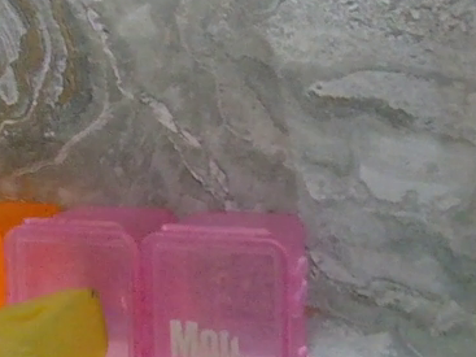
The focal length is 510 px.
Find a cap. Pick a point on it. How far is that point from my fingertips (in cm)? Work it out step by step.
Where the fingertips would meet: at (291, 308), depth ≈ 9.3 cm
Cap: at (213, 342), depth ≈ 9.0 cm
Ahead = object depth - fingertip depth = 9.0 - 9.3 = -0.3 cm
Right of the fingertips ≈ -1.4 cm
Down from the fingertips ≈ 0.5 cm
Distance = sqrt(ahead^2 + right^2 + down^2) = sqrt((-0.3)^2 + (-1.4)^2 + 0.5^2) = 1.5 cm
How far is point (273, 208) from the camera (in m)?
0.111
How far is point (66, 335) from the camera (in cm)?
8.0
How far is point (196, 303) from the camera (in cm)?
9.0
